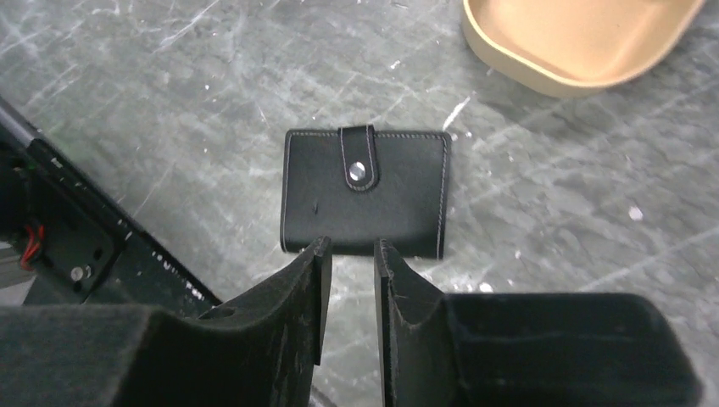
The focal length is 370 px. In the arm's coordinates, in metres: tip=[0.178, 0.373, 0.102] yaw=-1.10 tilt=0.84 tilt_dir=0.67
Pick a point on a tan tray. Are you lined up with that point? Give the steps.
Tan tray: at (570, 46)
Going straight down, the gripper lands at: (384, 226)
Error right in the picture ~ 0.104 m
Error up in the picture ~ 0.104 m
Picture right, in the arm's axes = (cos(yaw), sin(yaw)) = (cos(-1.10), sin(-1.10)) = (0.454, -0.891)
Picture up, in the arm's axes = (-sin(yaw), cos(yaw)) = (0.891, 0.454)
Move = error right * picture right + error up * picture up = 0.104 * (0.454, -0.891) + 0.104 * (0.891, 0.454) = (0.140, -0.045) m
Target = tip + move = (0.178, 0.373) + (0.140, -0.045) = (0.318, 0.328) m
Distance to move = sqrt(0.140**2 + (-0.045)**2) = 0.147 m
Lined up (within 0.02 m)? 0.147 >= 0.02, so no
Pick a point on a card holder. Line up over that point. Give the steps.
Card holder: at (365, 175)
Going straight down, the gripper lands at: (384, 226)
Error right in the picture ~ -0.011 m
Error up in the picture ~ 0.030 m
Picture right, in the arm's axes = (cos(yaw), sin(yaw)) = (cos(-1.10), sin(-1.10)) = (0.454, -0.891)
Picture up, in the arm's axes = (-sin(yaw), cos(yaw)) = (0.891, 0.454)
Move = error right * picture right + error up * picture up = -0.011 * (0.454, -0.891) + 0.030 * (0.891, 0.454) = (0.022, 0.023) m
Target = tip + move = (0.178, 0.373) + (0.022, 0.023) = (0.200, 0.396) m
Distance to move = sqrt(0.022**2 + 0.023**2) = 0.032 m
Lined up before the move (within 0.02 m)? 0.032 >= 0.02, so no
